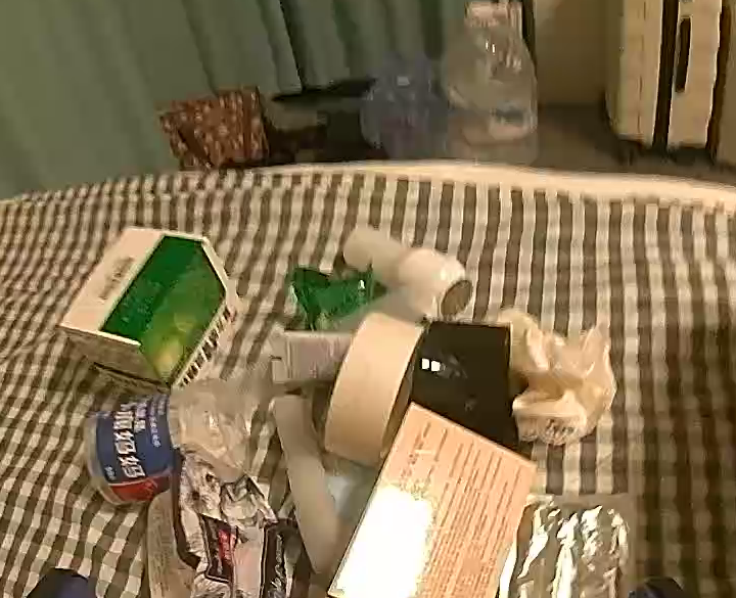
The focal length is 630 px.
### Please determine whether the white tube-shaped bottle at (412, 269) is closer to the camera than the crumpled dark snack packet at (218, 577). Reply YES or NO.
NO

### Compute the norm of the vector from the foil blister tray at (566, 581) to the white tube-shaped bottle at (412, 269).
The distance of the foil blister tray at (566, 581) from the white tube-shaped bottle at (412, 269) is about 220 millimetres.

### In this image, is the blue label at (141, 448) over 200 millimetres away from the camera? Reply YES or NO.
YES

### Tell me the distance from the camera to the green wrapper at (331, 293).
The distance from the camera to the green wrapper at (331, 293) is 417 millimetres.

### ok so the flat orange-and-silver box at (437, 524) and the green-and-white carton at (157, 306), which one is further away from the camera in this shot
From the camera's viewpoint, the farther of the flat orange-and-silver box at (437, 524) and the green-and-white carton at (157, 306) is the green-and-white carton.

